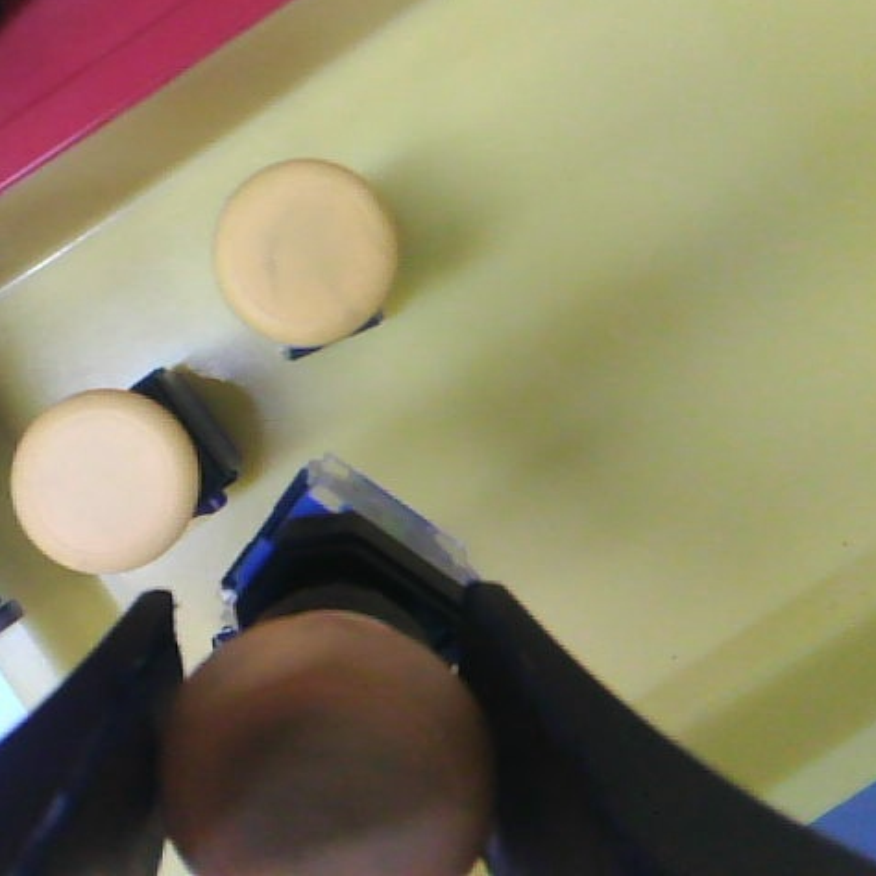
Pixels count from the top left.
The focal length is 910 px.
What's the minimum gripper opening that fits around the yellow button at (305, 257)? About 1.5 inches across.
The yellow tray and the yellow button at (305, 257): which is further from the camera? the yellow tray
